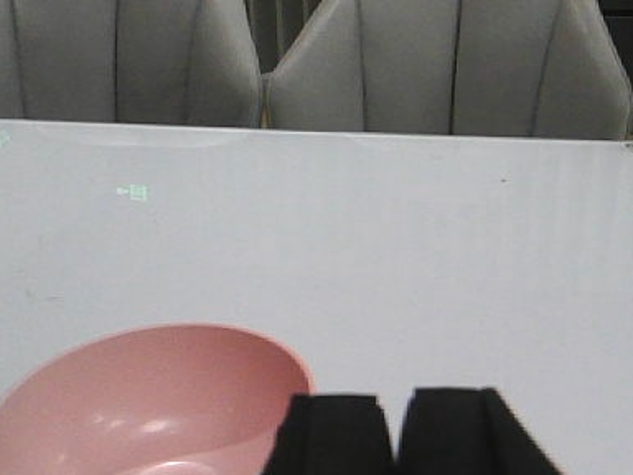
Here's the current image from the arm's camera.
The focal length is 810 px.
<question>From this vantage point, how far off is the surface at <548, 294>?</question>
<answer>0.545 m</answer>
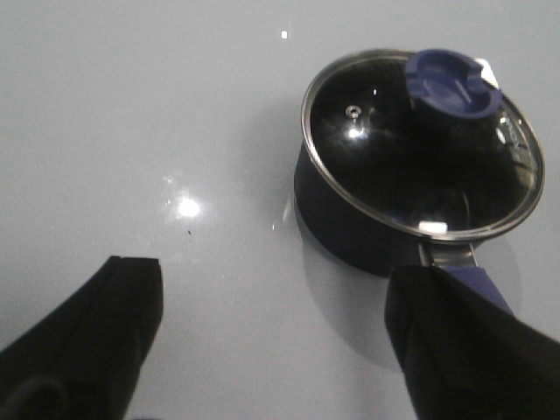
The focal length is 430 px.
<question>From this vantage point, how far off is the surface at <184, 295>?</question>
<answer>0.312 m</answer>
